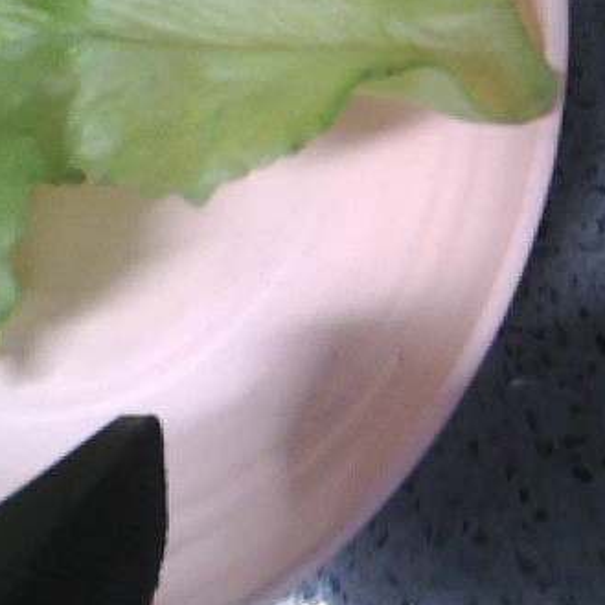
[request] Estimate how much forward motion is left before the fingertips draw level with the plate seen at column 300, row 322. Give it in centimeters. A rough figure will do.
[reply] 4 cm forward.
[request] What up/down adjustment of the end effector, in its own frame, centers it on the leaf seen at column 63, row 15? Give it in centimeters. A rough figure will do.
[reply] It's 5 cm up.
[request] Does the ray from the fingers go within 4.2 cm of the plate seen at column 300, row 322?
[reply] yes
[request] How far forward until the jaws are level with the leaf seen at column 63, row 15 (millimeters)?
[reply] About 62 mm, forward only.
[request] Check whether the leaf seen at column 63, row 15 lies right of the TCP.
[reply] no
